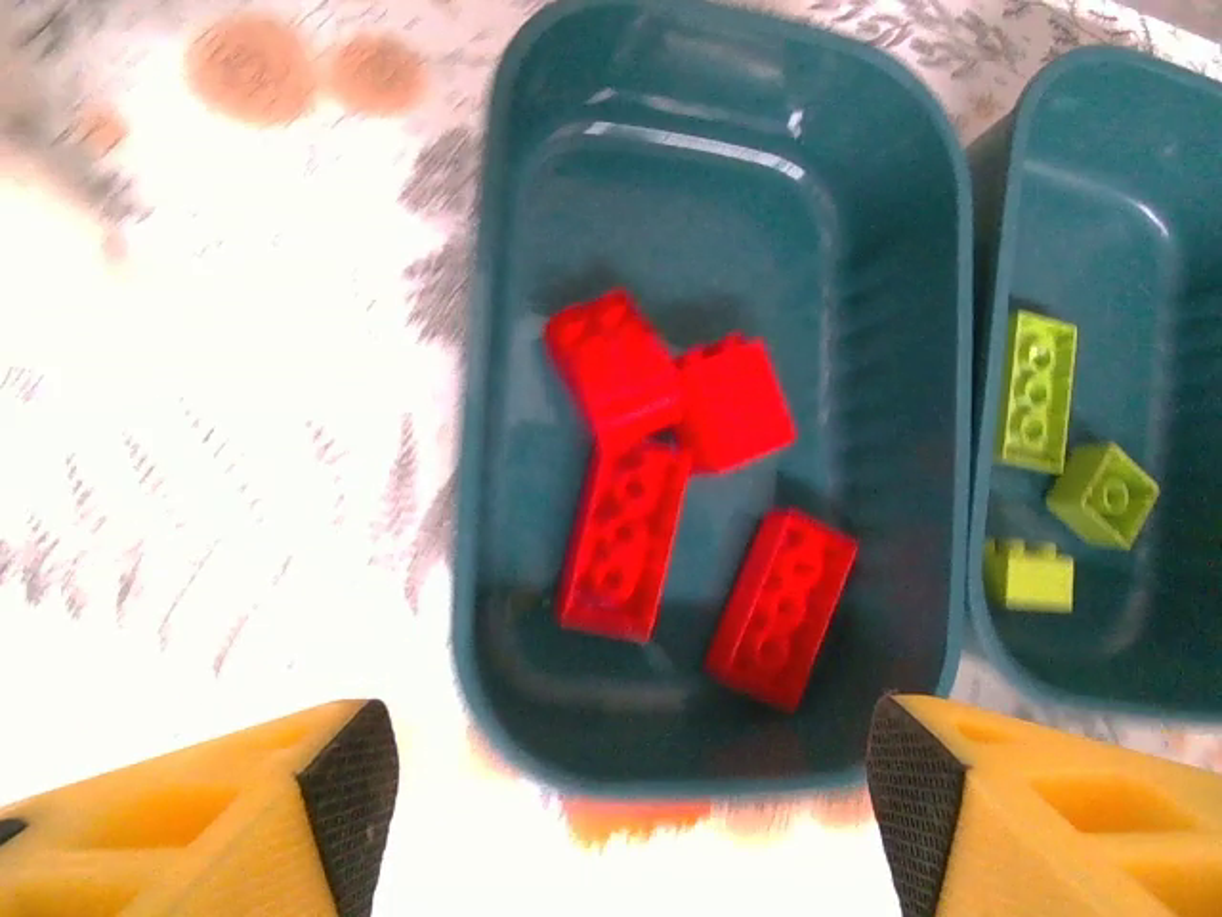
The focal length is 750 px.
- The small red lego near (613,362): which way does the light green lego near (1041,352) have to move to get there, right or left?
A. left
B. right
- A
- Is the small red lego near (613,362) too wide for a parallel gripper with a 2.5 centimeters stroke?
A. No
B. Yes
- B
